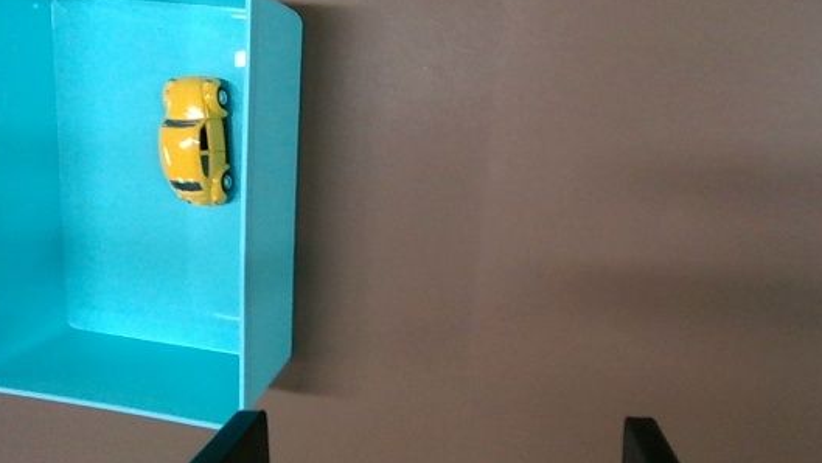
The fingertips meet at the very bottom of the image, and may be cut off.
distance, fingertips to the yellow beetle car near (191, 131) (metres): 0.40
